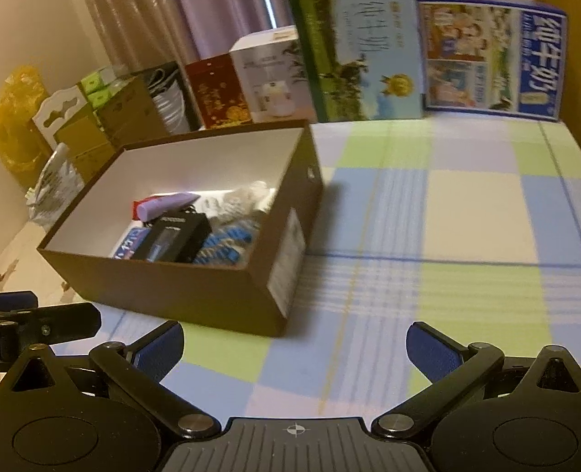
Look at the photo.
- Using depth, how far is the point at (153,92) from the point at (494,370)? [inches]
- roughly 63.8 in
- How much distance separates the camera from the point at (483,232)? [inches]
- roughly 14.6 in
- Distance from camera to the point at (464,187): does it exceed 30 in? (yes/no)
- no
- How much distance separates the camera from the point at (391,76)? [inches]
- roughly 20.9 in
